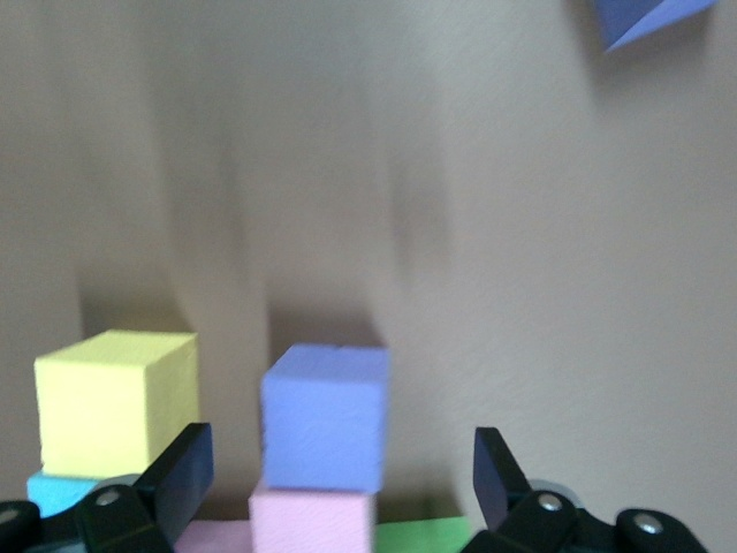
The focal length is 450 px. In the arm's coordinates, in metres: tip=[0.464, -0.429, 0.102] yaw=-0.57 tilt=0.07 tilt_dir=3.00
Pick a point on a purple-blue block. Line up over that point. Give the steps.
Purple-blue block: pixel (324, 392)
Where the gripper would land: (357, 398)
Offset right in the picture ~ -0.015 m
Offset up in the picture ~ 0.003 m
Picture right, in the arm's axes = (cos(yaw), sin(yaw)) = (cos(-0.57), sin(-0.57)) = (0.842, -0.540)
Picture up, in the arm's axes = (-sin(yaw), cos(yaw)) = (0.540, 0.842)
Move = offset right * picture right + offset up * picture up = -0.015 * (0.842, -0.540) + 0.003 * (0.540, 0.842) = (-0.011, 0.011) m
Target = tip + move = (0.464, -0.429) + (-0.011, 0.011) = (0.453, -0.418) m
Length of the move = sqrt((-0.011)**2 + 0.011**2) = 0.016 m
Lined up to begin with (within 0.02 m)? 0.016 < 0.02, so yes
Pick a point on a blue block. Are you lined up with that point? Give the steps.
Blue block: pixel (54, 494)
Where the gripper would land: (357, 398)
Offset right in the picture ~ -0.155 m
Offset up in the picture ~ -0.049 m
Picture right, in the arm's axes = (cos(yaw), sin(yaw)) = (cos(-0.57), sin(-0.57)) = (0.842, -0.540)
Picture up, in the arm's axes = (-sin(yaw), cos(yaw)) = (0.540, 0.842)
Move = offset right * picture right + offset up * picture up = -0.155 * (0.842, -0.540) + (-0.049) * (0.540, 0.842) = (-0.157, 0.042) m
Target = tip + move = (0.464, -0.429) + (-0.157, 0.042) = (0.307, -0.387) m
Length of the move = sqrt((-0.157)**2 + 0.042**2) = 0.163 m
Lined up (within 0.02 m)? 0.163 >= 0.02, so no
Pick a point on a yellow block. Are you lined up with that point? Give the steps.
Yellow block: pixel (116, 392)
Where the gripper would land: (357, 398)
Offset right in the picture ~ -0.121 m
Offset up in the picture ~ 0.002 m
Picture right, in the arm's axes = (cos(yaw), sin(yaw)) = (cos(-0.57), sin(-0.57)) = (0.842, -0.540)
Picture up, in the arm's axes = (-sin(yaw), cos(yaw)) = (0.540, 0.842)
Move = offset right * picture right + offset up * picture up = -0.121 * (0.842, -0.540) + 0.002 * (0.540, 0.842) = (-0.101, 0.067) m
Target = tip + move = (0.464, -0.429) + (-0.101, 0.067) = (0.363, -0.362) m
Length of the move = sqrt((-0.101)**2 + 0.067**2) = 0.121 m
Lined up (within 0.02 m)? 0.121 >= 0.02, so no
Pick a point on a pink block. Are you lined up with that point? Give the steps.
Pink block: pixel (305, 521)
Where the gripper would land: (357, 398)
Offset right in the picture ~ -0.026 m
Offset up in the picture ~ -0.061 m
Picture right, in the arm's axes = (cos(yaw), sin(yaw)) = (cos(-0.57), sin(-0.57)) = (0.842, -0.540)
Picture up, in the arm's axes = (-sin(yaw), cos(yaw)) = (0.540, 0.842)
Move = offset right * picture right + offset up * picture up = -0.026 * (0.842, -0.540) + (-0.061) * (0.540, 0.842) = (-0.055, -0.037) m
Target = tip + move = (0.464, -0.429) + (-0.055, -0.037) = (0.409, -0.466) m
Length of the move = sqrt((-0.055)**2 + (-0.037)**2) = 0.066 m
Lined up (within 0.02 m)? 0.066 >= 0.02, so no
